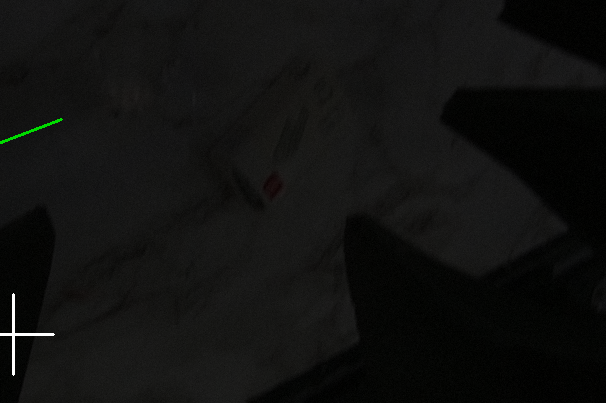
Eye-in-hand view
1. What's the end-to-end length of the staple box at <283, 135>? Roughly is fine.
0.06 m
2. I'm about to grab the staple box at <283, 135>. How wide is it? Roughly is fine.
0.03 m
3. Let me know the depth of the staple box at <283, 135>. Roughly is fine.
0.22 m
